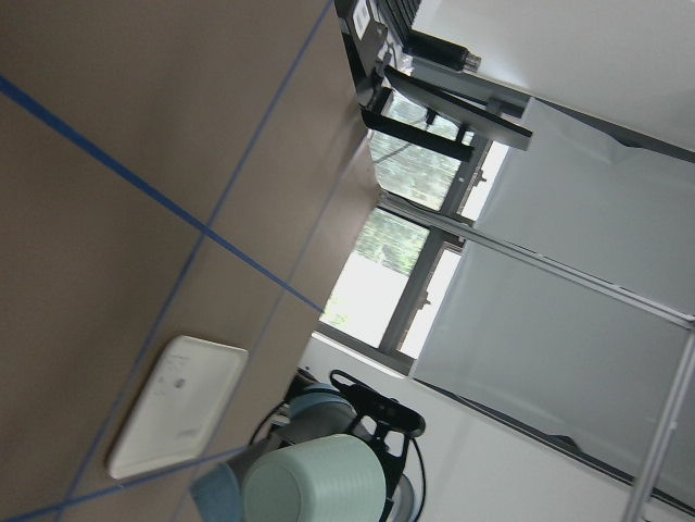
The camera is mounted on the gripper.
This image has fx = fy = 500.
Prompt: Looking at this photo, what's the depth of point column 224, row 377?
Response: 96.7 cm.

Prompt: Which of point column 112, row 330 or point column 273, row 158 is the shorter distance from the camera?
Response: Point column 112, row 330.

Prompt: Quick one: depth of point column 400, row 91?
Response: 111.0 cm.

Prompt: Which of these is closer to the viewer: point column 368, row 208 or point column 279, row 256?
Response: Point column 279, row 256.

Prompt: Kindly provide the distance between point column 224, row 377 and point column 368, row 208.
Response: 67.6 cm.

